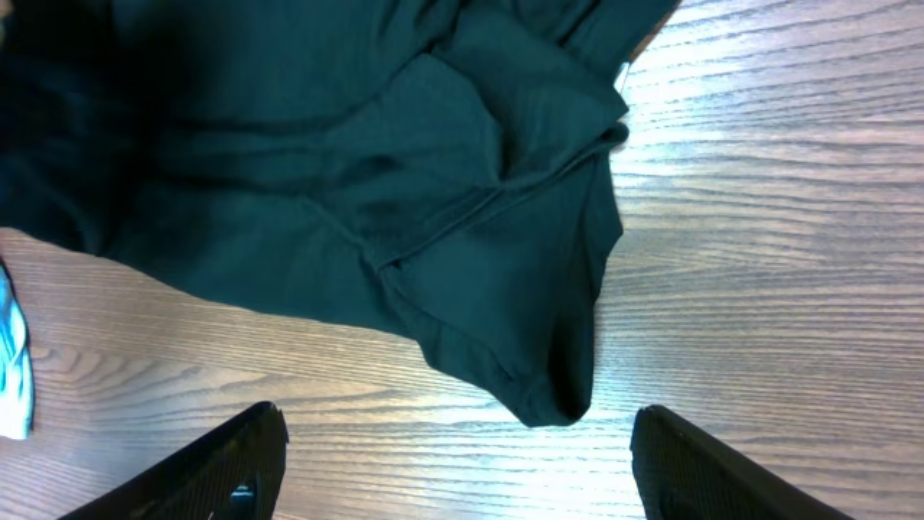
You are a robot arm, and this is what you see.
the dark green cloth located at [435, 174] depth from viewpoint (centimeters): 27.1
